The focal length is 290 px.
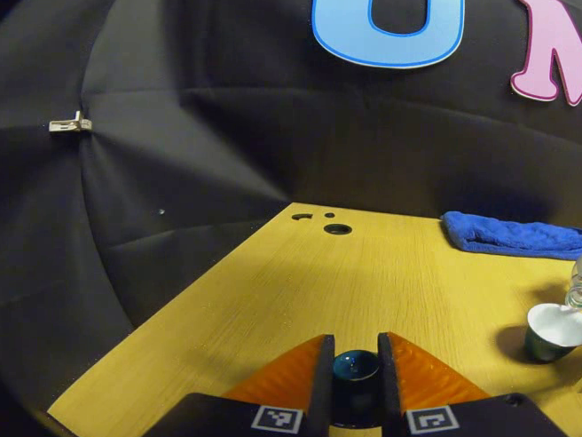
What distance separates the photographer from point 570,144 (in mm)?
382

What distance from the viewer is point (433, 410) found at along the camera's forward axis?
56 mm

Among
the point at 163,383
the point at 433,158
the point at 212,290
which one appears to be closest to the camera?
the point at 163,383

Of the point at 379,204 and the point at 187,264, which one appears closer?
the point at 379,204

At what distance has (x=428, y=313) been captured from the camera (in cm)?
30.2

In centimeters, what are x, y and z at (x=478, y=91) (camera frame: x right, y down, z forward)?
(35.0, -28.6, 41.9)

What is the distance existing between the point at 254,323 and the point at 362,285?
6.44 inches

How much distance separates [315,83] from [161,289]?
0.65 metres

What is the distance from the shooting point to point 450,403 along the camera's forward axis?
0.06m

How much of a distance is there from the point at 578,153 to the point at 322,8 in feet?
2.19

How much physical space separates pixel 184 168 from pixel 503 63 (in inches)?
28.90

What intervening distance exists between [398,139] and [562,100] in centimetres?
39.3

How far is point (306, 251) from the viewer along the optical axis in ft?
1.60

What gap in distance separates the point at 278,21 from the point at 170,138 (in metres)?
0.37

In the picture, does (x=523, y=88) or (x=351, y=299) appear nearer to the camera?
(x=351, y=299)

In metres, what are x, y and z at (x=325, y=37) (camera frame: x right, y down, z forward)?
(0.042, -0.384, 0.441)

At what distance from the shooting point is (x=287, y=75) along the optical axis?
0.52m

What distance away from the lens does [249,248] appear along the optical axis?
0.49 m

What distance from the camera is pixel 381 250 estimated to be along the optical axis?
1.609 ft

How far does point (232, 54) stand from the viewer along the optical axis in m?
0.52

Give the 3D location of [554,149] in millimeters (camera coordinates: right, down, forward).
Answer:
(560, -171, 409)

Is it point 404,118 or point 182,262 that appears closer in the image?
point 404,118

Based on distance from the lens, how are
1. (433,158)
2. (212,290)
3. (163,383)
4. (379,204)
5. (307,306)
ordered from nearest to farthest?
(163,383) < (307,306) < (212,290) < (433,158) < (379,204)
